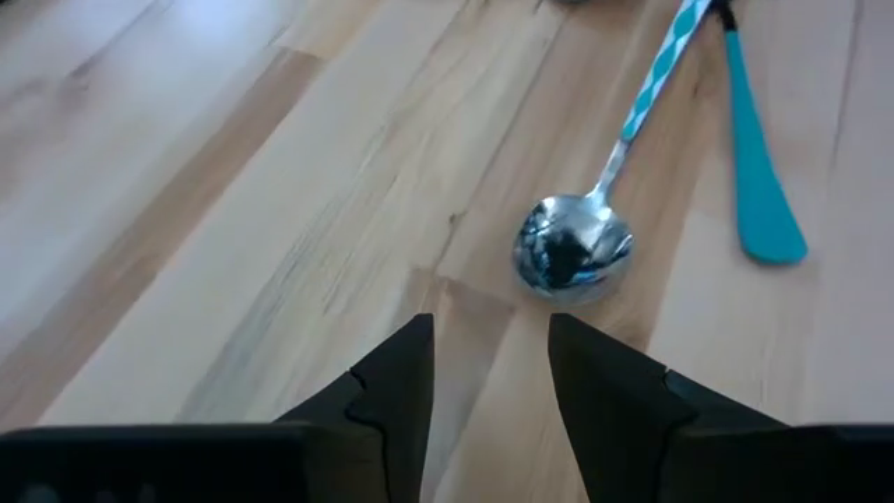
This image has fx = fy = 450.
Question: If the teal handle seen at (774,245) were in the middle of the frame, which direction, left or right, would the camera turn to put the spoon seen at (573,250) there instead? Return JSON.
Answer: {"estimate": "left"}

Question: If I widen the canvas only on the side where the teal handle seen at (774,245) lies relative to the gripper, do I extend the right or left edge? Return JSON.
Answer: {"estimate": "right"}

